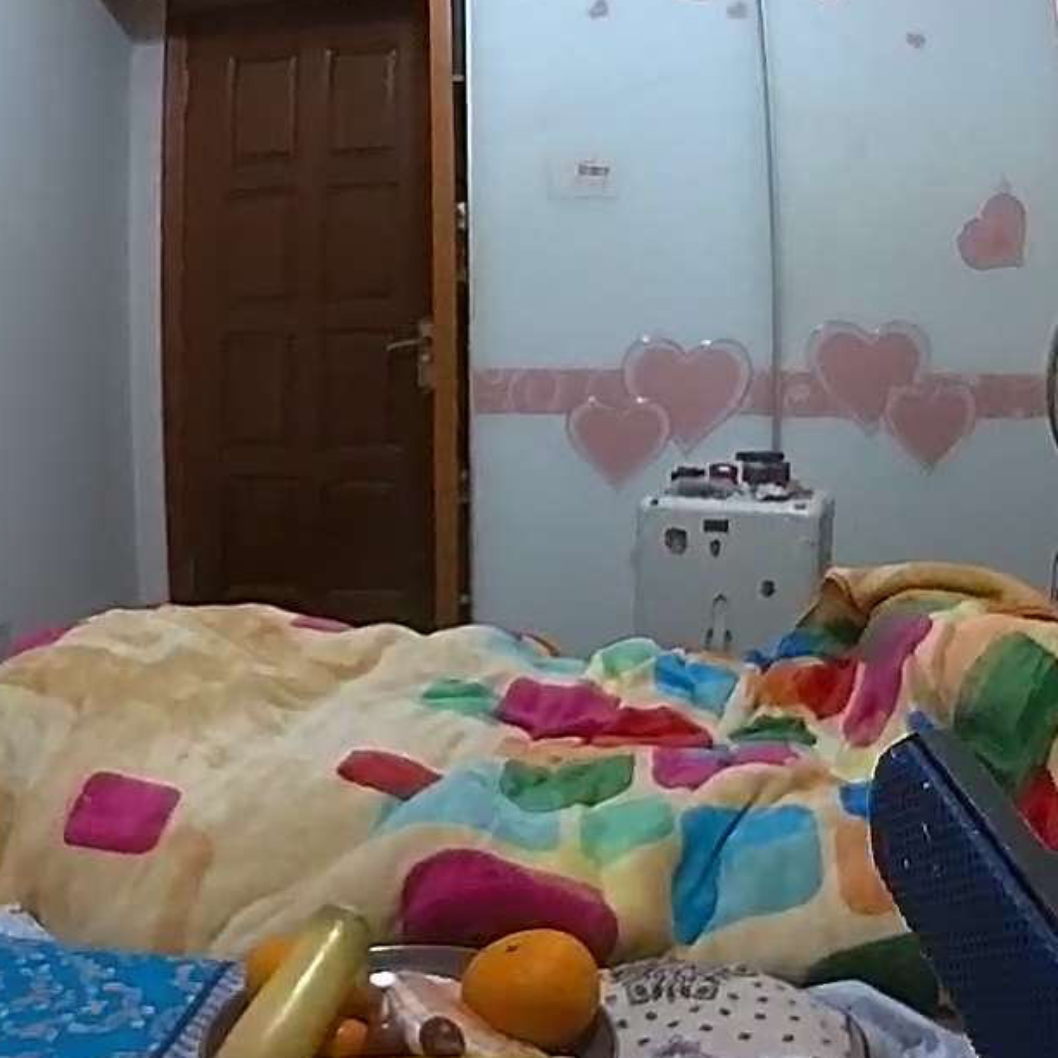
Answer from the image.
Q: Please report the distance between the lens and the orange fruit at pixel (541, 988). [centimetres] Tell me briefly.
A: Along the camera's viewing axis, the orange fruit at pixel (541, 988) is 44.2 cm out.
